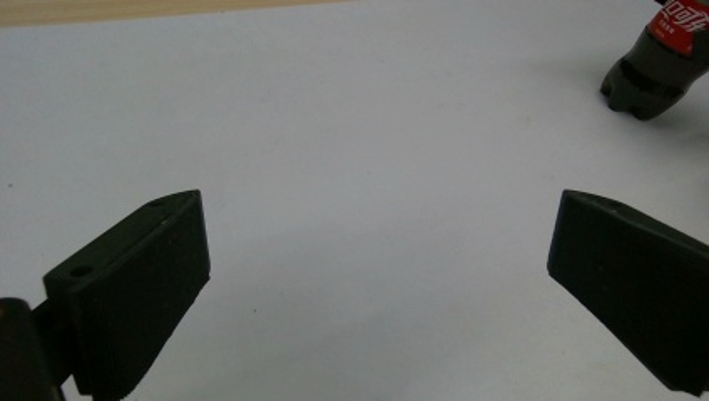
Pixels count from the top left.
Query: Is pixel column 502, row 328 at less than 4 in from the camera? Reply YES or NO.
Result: NO
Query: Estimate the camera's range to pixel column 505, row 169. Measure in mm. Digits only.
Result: 276
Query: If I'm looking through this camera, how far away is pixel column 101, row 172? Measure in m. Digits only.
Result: 0.223
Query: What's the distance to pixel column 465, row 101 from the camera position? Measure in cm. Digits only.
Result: 31.6
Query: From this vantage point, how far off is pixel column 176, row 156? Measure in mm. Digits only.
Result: 238
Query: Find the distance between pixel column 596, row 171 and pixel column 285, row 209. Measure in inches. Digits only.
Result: 9.8
